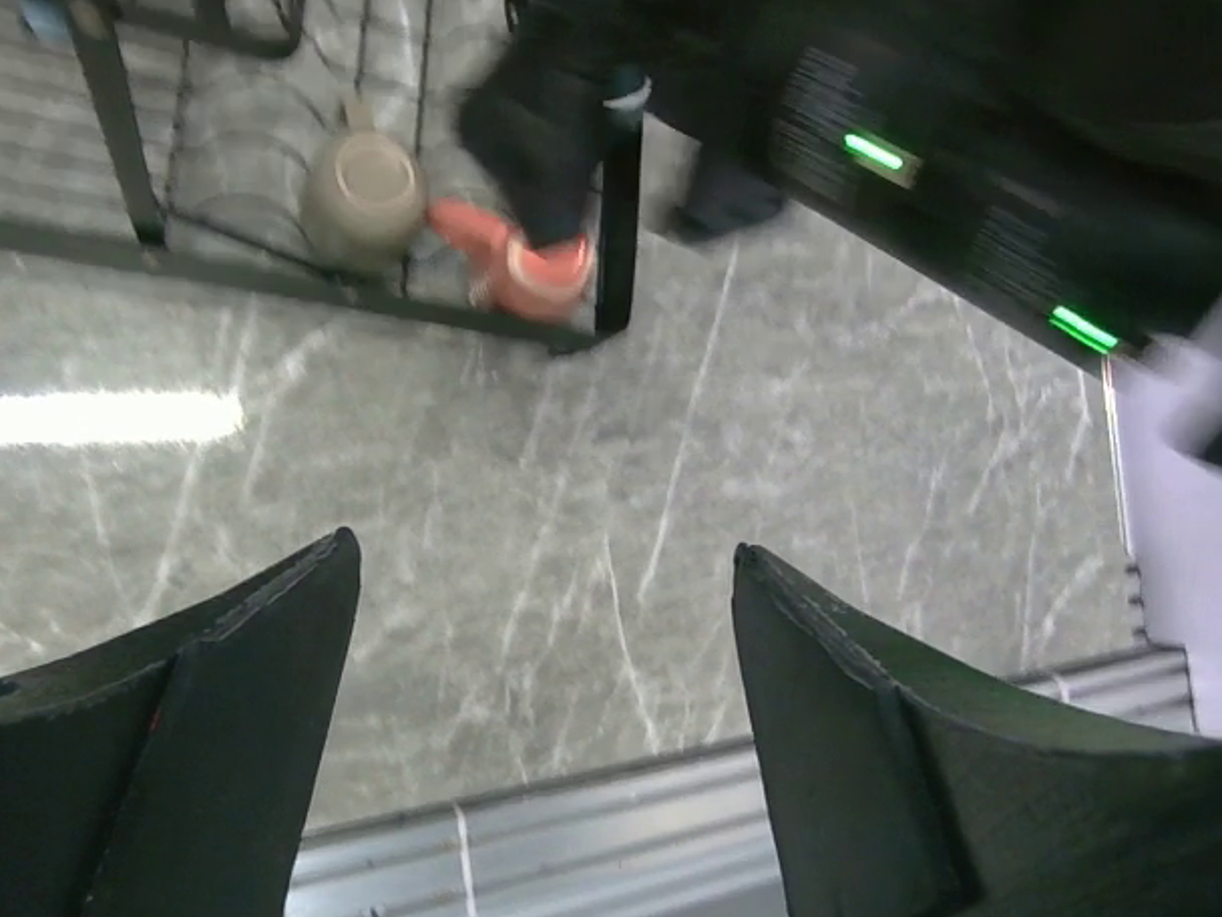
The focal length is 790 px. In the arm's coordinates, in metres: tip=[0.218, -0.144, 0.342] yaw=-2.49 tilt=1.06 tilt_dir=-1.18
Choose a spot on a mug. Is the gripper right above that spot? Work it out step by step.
Mug: pixel (366, 188)
Going straight down, the gripper lands at: (328, 555)
Offset right in the picture ≈ -0.001 m
Offset up in the picture ≈ 0.185 m
Picture right, in the arm's axes = (cos(yaw), sin(yaw)) = (cos(-2.49), sin(-2.49)) = (-0.795, -0.606)
Picture up, in the arm's axes = (-sin(yaw), cos(yaw)) = (0.606, -0.795)
Move = offset right * picture right + offset up * picture up = -0.001 * (-0.795, -0.606) + 0.185 * (0.606, -0.795) = (0.113, -0.146) m
Target = tip + move = (0.218, -0.144) + (0.113, -0.146) = (0.331, -0.290) m
Distance to move = sqrt(0.113^2 + (-0.146)^2) = 0.185 m
Lined up (within 0.02 m)? 0.185 >= 0.02, so no
